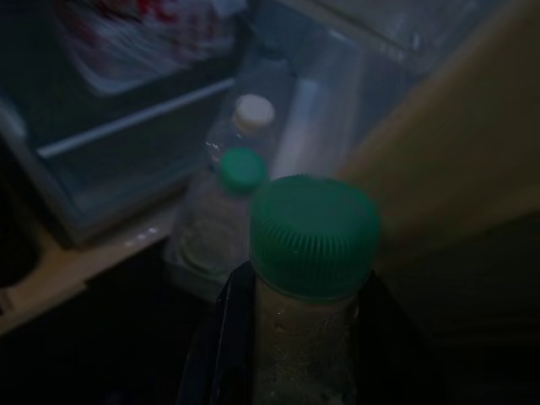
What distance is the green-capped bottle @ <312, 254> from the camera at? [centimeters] 6.5
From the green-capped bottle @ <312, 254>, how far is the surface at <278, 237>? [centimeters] 0.7
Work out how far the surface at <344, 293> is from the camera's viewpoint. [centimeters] 7.2
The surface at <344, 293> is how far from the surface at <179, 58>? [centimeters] 53.9
